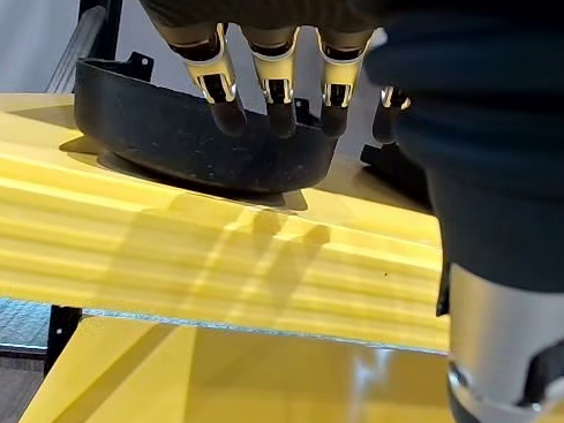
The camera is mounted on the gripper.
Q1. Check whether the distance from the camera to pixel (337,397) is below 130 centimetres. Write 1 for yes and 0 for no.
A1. 1

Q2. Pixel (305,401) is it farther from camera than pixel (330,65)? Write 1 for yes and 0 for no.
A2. 1

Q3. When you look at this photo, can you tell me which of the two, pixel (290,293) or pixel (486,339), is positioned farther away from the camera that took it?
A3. Pixel (290,293).

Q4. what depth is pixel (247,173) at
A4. 19.8 centimetres.

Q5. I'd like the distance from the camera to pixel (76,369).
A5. 43.8 centimetres.

